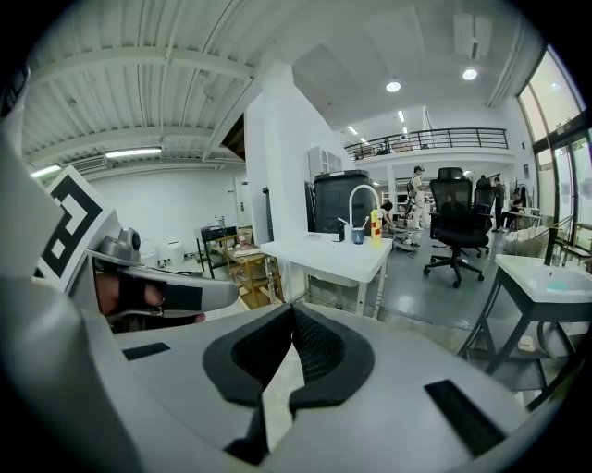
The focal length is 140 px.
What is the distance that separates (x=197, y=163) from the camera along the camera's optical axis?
3.237 meters

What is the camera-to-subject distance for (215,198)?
3.880 m

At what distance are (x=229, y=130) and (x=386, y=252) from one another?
10.873 feet

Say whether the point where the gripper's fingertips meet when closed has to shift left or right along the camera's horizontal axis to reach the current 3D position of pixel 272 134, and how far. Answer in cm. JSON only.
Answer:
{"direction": "left", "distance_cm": 18.0}

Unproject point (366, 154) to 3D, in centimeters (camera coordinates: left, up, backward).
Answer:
(-309.7, 342.2, -516.3)

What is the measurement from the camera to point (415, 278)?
3.516 ft

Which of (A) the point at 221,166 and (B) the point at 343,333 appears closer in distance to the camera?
(B) the point at 343,333

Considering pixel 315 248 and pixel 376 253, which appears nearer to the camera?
pixel 376 253

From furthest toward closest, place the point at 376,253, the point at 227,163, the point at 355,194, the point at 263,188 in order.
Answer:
the point at 227,163 > the point at 263,188 > the point at 355,194 > the point at 376,253

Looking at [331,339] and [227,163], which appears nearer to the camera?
[331,339]

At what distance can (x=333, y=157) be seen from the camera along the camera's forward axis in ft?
9.105

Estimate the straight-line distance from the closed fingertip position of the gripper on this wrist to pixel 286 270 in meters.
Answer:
1.099

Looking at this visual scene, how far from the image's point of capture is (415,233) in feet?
8.354

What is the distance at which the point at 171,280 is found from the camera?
0.079 m

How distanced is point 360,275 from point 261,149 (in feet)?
6.608

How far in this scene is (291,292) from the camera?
46.88 inches

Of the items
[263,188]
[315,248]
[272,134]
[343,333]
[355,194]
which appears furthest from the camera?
[263,188]

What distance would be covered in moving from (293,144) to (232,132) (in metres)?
2.289

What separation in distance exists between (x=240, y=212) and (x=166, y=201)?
88.17 inches

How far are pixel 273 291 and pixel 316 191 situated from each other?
99.4 centimetres

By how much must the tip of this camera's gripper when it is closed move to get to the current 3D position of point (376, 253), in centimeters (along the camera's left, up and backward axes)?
(-38.7, -3.8, -48.4)

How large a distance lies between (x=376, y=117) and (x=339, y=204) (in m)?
5.710

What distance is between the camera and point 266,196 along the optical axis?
67.84 inches

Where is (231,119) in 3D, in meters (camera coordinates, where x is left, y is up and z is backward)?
(1.065, 1.934, -1.847)

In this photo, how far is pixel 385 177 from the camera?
4.759m

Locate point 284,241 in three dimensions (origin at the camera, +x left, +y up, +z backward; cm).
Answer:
(7.9, -5.8, -104.2)

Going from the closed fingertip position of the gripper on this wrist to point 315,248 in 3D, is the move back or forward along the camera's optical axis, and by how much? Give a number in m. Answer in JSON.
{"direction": "forward", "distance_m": 0.695}
